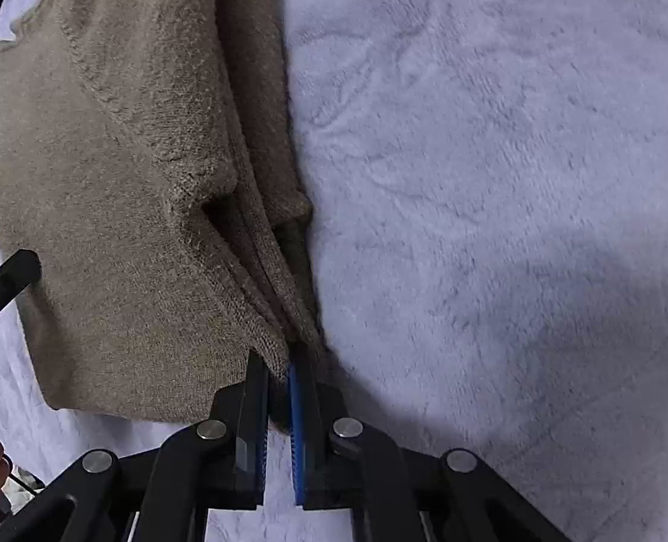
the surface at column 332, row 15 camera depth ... 10 cm.
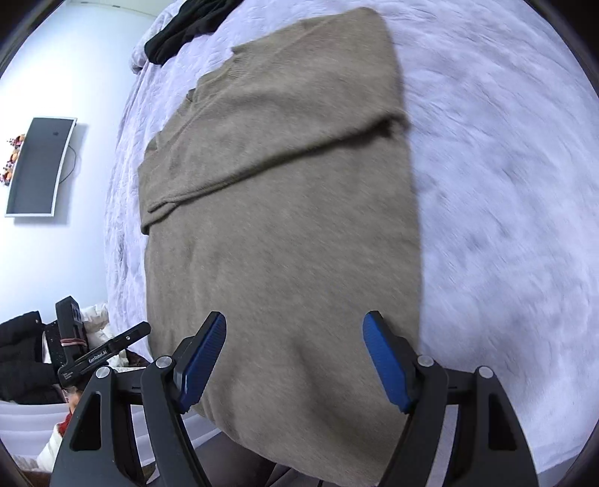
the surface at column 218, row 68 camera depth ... 27 cm.
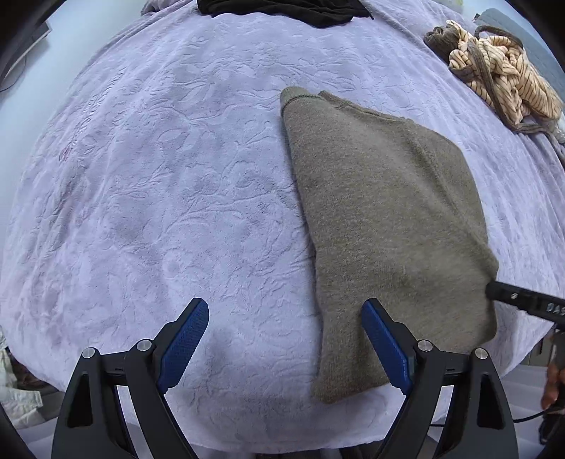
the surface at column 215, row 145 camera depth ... 20 cm.
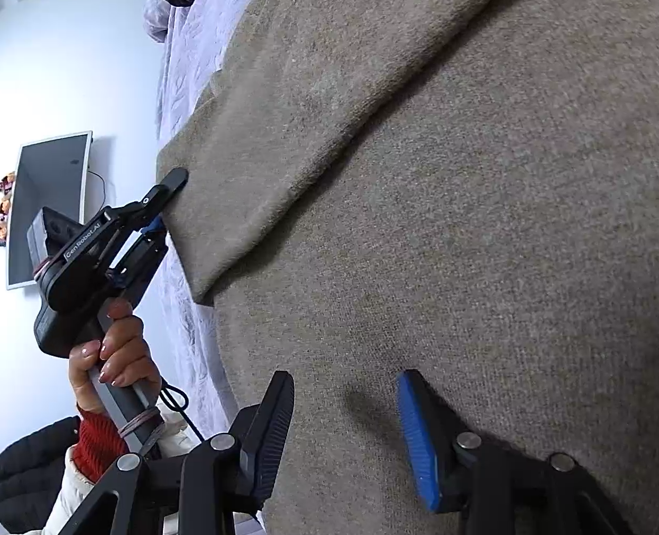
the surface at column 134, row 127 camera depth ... 138 cm.
